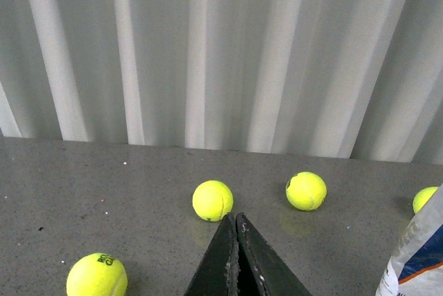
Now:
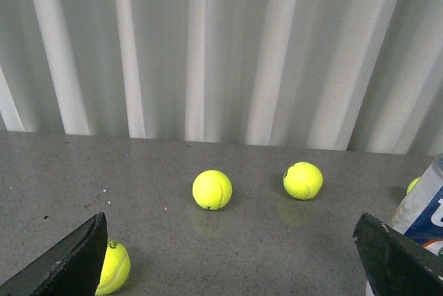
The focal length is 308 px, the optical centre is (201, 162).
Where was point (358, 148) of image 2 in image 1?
[362, 156]
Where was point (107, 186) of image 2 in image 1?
[104, 195]
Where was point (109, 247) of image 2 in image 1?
[105, 264]
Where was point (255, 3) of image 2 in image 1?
[257, 8]
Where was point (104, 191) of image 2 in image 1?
[102, 200]
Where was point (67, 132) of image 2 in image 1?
[64, 138]
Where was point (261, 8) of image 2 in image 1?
[263, 13]
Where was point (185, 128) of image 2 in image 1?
[185, 135]
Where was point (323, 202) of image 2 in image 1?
[327, 213]
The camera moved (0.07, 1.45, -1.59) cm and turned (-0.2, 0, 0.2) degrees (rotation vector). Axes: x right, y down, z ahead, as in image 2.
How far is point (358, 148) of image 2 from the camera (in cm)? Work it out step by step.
In image 1: (362, 156)
Lens distortion: small
Corrected for the turn = (362, 156) rotated by (0.2, 0, -0.2) degrees = (362, 154)
Shift in y = 154 − 148 = 6 px, too small to triangulate
Depth by eye ≈ 77.7 cm
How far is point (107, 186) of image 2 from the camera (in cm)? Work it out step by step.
In image 1: (104, 195)
Lens distortion: small
Corrected for the turn = (104, 195) rotated by (0.2, 0, -0.2) degrees = (104, 194)
Shift in y = 194 − 186 = 8 px, too small to triangulate
Depth by eye ≈ 58.2 cm
